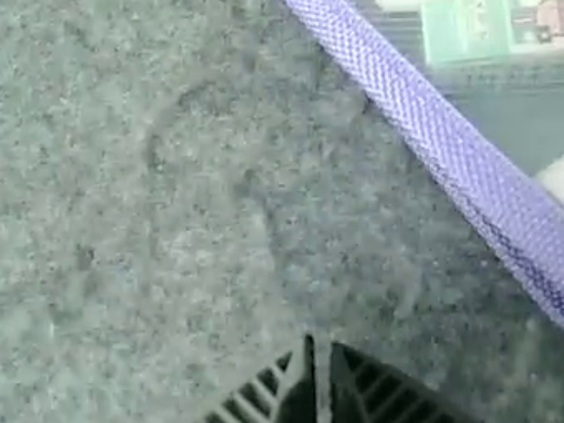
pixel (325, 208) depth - 0.163 meters
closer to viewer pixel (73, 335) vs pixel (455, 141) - Pixel (455, 141)
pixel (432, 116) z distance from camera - 0.141 meters
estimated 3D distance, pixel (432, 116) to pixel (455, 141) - 0.007 meters
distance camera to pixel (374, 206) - 0.160 meters
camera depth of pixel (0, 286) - 0.174 meters
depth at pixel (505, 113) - 0.156 meters
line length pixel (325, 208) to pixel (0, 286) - 0.074 meters
